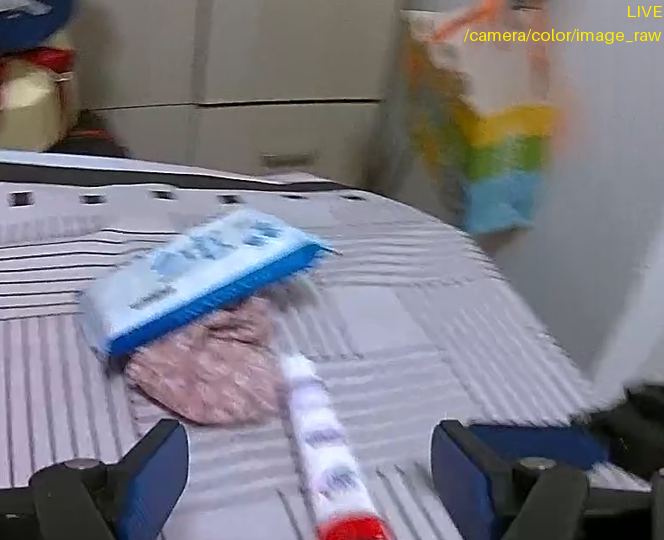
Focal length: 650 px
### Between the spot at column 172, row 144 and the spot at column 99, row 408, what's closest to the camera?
That would be the spot at column 99, row 408.

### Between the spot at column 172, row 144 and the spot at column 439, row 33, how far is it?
It comes to 49.8 centimeters.

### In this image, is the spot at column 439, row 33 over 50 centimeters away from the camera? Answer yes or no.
Yes.

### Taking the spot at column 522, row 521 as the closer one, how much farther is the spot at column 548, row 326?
Depth difference is 72.8 centimeters.

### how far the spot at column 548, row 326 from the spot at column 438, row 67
It comes to 35.8 centimeters.

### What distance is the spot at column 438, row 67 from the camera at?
It's about 75.2 centimeters away.

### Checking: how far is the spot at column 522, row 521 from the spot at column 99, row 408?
Just about 25.4 centimeters.

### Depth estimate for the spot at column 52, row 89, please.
Roughly 71.0 centimeters.

